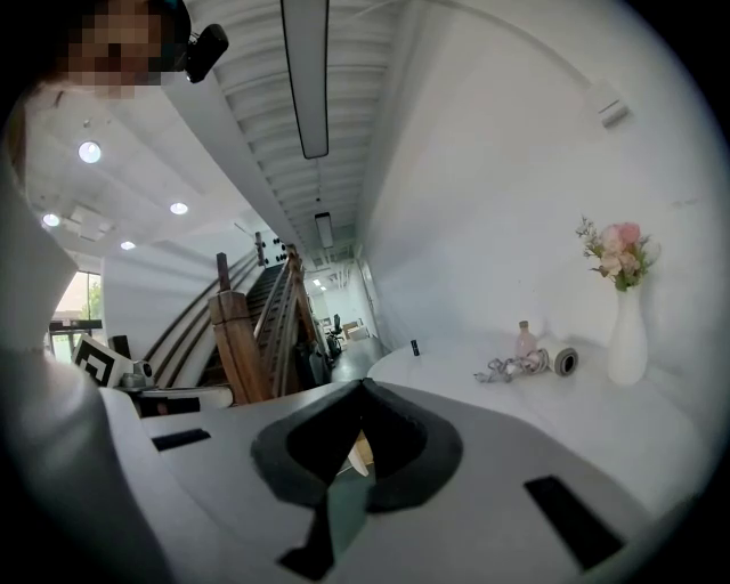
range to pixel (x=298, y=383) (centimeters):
176
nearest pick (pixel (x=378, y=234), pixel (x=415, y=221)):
pixel (x=415, y=221)
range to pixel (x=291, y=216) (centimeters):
233
